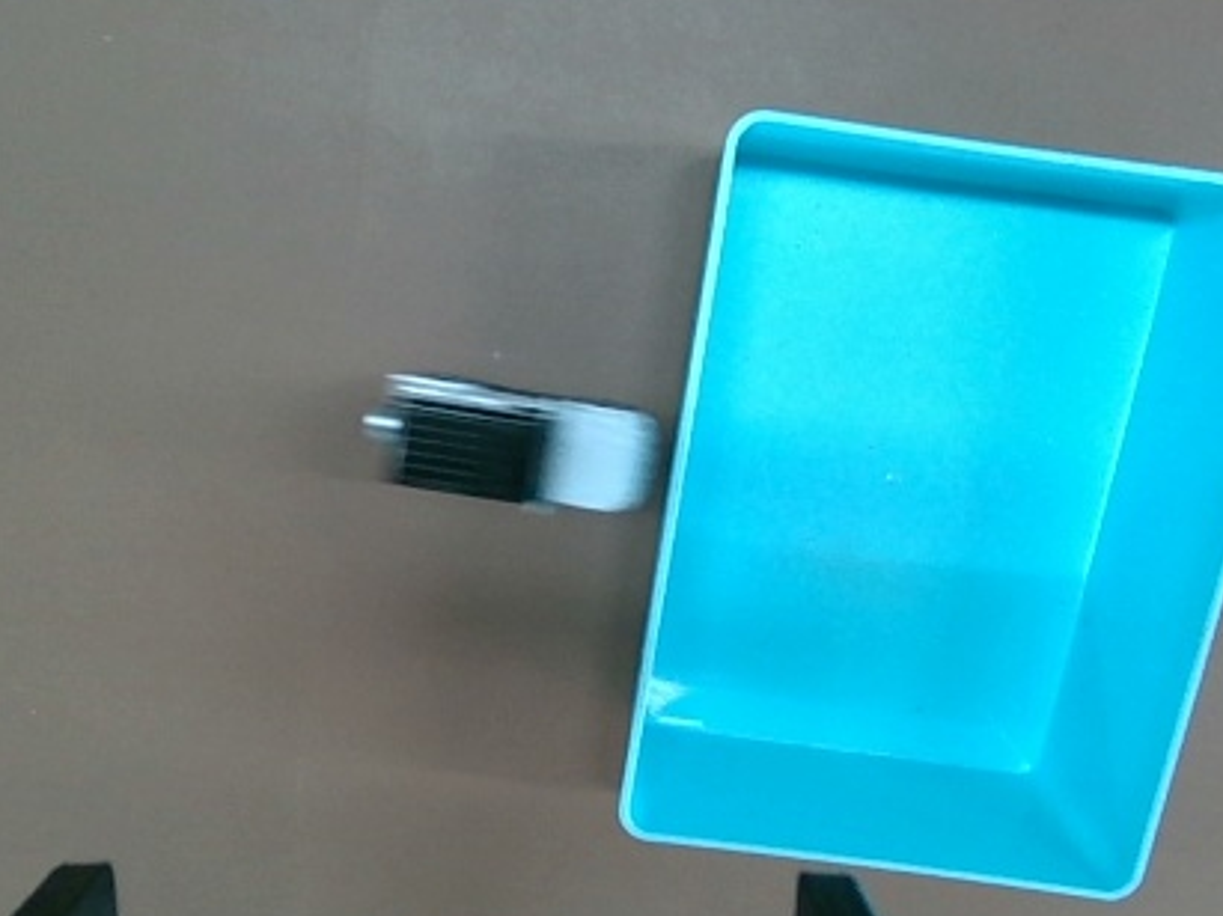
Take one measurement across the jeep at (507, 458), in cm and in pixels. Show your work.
Real size ~ 5.0 cm
Edges: (501, 500), (518, 394)
Size in the image = sqrt((518 - 501)**2 + (500 - 394)**2) = 107 px
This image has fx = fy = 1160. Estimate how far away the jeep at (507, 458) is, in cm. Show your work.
Distance = focal length * real size / size in the image = 1160 * 5.0 / 107 = 54.2 cm
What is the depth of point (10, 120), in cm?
55.4
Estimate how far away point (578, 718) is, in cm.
62.0
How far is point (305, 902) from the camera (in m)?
0.653
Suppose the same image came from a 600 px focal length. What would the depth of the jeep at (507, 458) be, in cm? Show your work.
Distance = focal length * real size / size in the image = 600 * 5.0 / 107 = 28.0 cm
